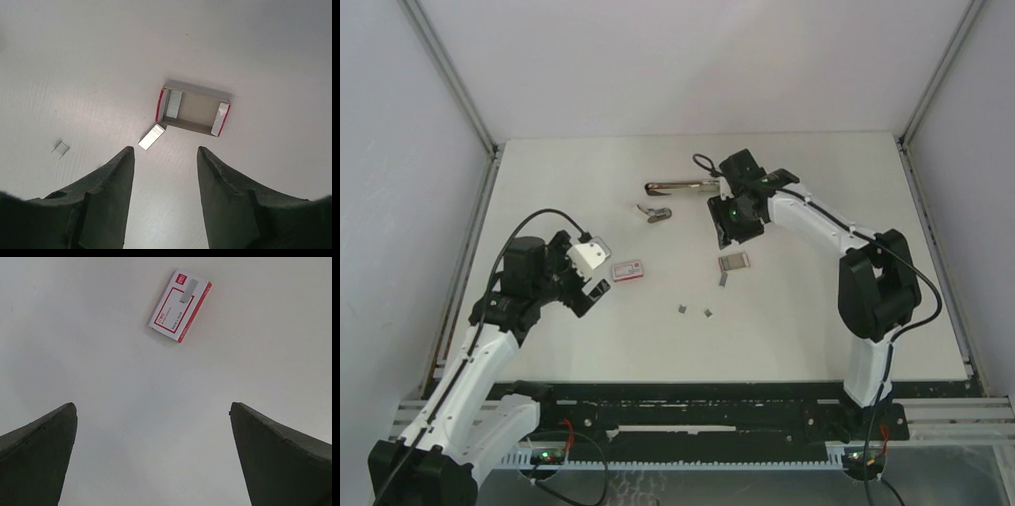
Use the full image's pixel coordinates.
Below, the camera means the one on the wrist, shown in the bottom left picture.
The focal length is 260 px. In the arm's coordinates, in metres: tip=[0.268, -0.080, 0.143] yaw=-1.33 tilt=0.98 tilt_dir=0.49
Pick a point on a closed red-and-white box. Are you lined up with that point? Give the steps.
Closed red-and-white box: at (180, 305)
Spot straight below the gripper: (198, 401)
Offset right in the picture: about -0.017 m
Offset up in the picture: about 0.100 m
Picture right, in the arm's axes = (cos(yaw), sin(yaw)) = (cos(-1.33), sin(-1.33)) = (0.238, -0.971)
Picture up, in the arm's axes = (-sin(yaw), cos(yaw)) = (0.971, 0.238)
Move = offset right * picture right + offset up * picture up = -0.017 * (0.238, -0.971) + 0.100 * (0.971, 0.238) = (0.093, 0.040) m
Goal = tip + move = (0.268, -0.080) + (0.093, 0.040) = (0.361, -0.040) m
Length of the move = sqrt(0.093^2 + 0.040^2) = 0.101 m
Lined up (within 0.02 m)? 0.101 >= 0.02, so no
